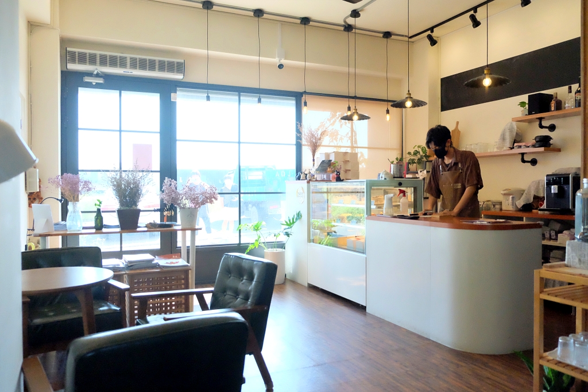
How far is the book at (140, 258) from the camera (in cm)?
378.0
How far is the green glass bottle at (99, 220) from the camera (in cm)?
372.0
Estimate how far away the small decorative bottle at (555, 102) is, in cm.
452.0
